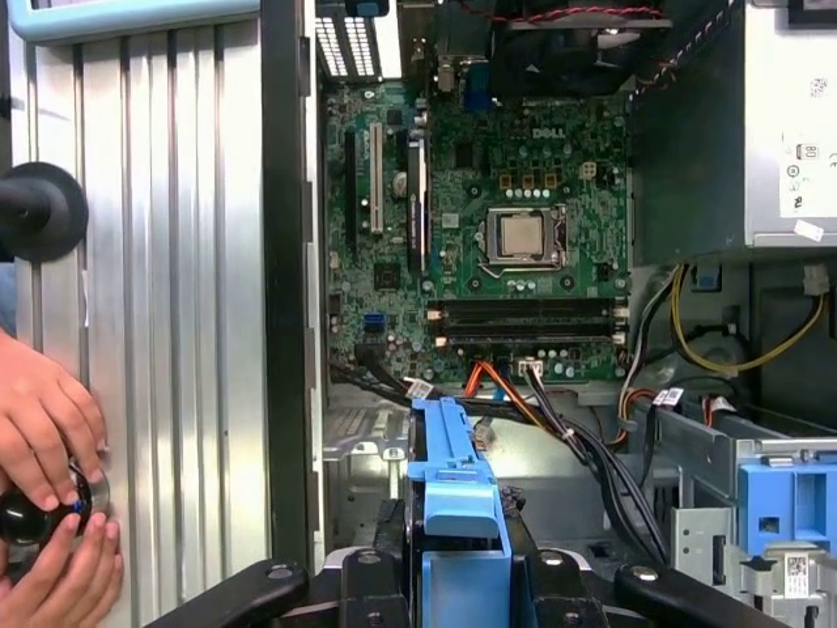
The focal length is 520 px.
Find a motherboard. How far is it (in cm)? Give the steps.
Position in the image: (478, 223)
Edges: (327, 232), (627, 232)
Span in pixels = 627 - 327 = 300 px
Real span ≈ 24.3 cm
Distance = focal length * real span / span in pixels = 520 * 24.3 / 300 = 42.1 cm
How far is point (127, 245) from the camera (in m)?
0.438
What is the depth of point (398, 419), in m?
0.374
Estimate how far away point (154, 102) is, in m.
0.434
